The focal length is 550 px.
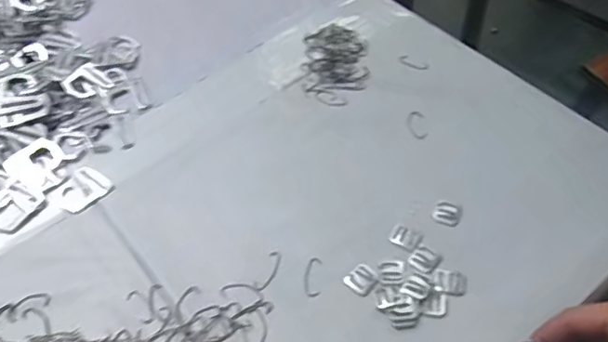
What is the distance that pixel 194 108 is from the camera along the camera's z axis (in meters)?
0.617

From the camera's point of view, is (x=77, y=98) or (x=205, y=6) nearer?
(x=77, y=98)

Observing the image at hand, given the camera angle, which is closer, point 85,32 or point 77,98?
point 77,98

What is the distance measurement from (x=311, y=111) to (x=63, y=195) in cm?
28.1

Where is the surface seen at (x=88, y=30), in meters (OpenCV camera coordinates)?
(-0.284, -0.186, 0.702)

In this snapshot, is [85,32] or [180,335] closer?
[180,335]

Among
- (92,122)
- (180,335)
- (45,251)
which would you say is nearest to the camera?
(180,335)

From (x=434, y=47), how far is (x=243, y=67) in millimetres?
228

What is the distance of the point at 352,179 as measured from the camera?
0.554 m

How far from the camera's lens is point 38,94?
59.7 centimetres

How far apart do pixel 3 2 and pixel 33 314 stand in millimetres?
449

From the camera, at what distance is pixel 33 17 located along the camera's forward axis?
2.310ft

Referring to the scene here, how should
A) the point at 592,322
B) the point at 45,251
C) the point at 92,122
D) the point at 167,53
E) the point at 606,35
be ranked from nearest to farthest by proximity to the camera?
the point at 592,322
the point at 45,251
the point at 92,122
the point at 167,53
the point at 606,35

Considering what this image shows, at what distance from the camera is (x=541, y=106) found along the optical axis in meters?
0.621

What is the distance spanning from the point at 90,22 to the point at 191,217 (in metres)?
0.352

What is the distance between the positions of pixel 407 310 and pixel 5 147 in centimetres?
45.0

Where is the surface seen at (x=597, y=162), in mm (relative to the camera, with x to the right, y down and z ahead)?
(306, -9, 591)

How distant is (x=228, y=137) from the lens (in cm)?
59.5

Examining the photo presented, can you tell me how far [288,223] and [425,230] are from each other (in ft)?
0.425

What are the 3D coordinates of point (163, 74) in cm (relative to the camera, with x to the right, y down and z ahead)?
(-17.1, -11.7, 65.0)

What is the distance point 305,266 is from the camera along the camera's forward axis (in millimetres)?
503

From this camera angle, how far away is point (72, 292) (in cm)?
48.9

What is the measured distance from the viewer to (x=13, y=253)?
0.513 meters
